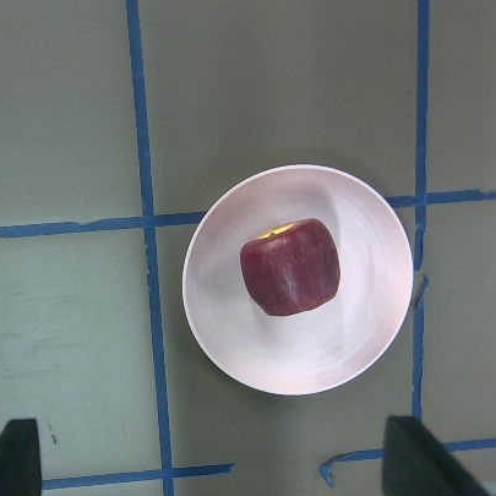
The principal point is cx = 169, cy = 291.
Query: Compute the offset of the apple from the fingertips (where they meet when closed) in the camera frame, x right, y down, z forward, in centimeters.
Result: (8.0, -5.8, 26.5)
